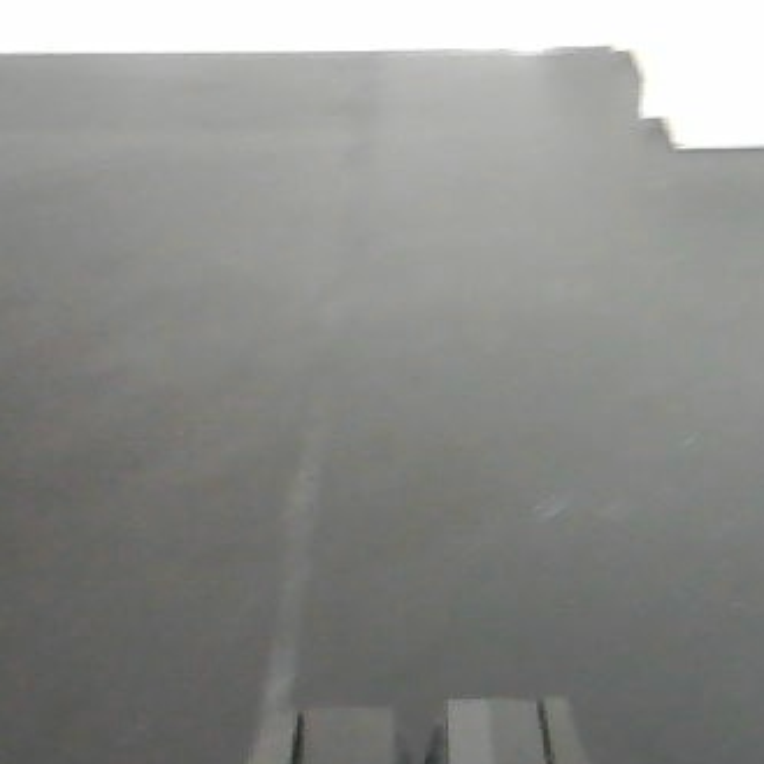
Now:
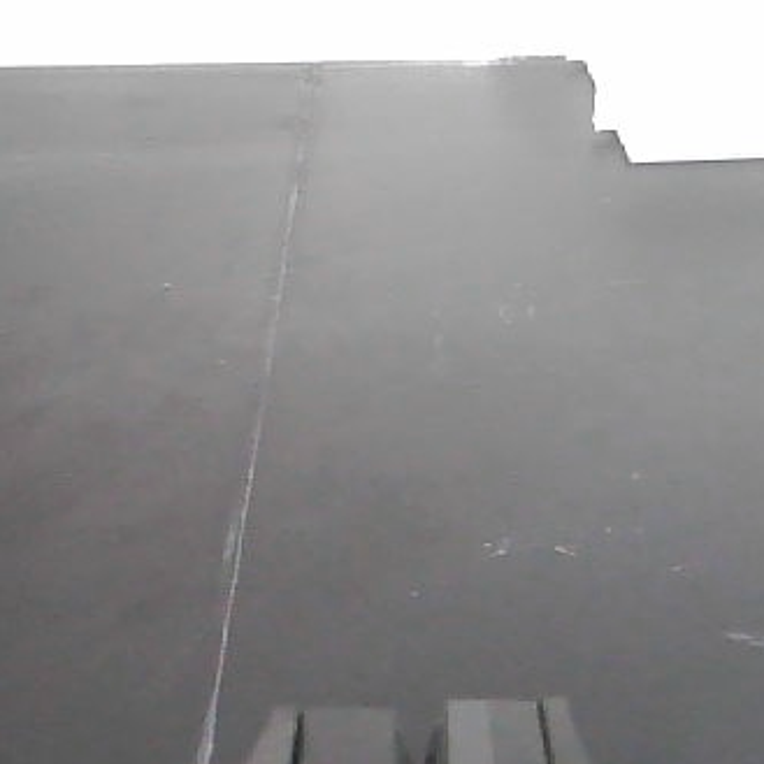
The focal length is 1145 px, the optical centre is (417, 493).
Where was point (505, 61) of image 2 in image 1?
[554, 51]
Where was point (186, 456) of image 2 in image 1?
[252, 418]
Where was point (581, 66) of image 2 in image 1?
[627, 56]
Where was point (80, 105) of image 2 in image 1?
[143, 90]
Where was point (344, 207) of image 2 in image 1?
[400, 189]
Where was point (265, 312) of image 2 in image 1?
[325, 286]
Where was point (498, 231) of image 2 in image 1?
[549, 212]
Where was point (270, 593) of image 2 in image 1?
[334, 544]
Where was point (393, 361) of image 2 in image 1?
[449, 333]
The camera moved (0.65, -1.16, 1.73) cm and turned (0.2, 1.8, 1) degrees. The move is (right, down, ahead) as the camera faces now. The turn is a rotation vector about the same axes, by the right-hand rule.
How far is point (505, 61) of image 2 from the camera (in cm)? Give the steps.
In image 1: (554, 51)
Lens distortion: small
Corrected for the turn = (554, 51) rotated by (-0.2, -1.8, -1) degrees = (510, 55)
Parallax in y = 55 - 61 = -6 px, too small to triangulate
Depth by eye ~ 78.7 cm
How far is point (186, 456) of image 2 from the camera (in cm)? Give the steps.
In image 1: (252, 418)
Lens distortion: small
Corrected for the turn = (252, 418) rotated by (-0.2, -1.8, -1) degrees = (214, 425)
Parallax in y = 425 - 456 = -31 px
Pixels from centre = 425 - 493 = -68 px
Depth = (focal length * move down - pixels from centre * move ahead) / parallax = (1145 * (-1.16) - (-68) * 1.73) / (-31) = (-1328.2 - (-117.64)) / (-31) = -1210.56 / (-31) = 39.1 cm
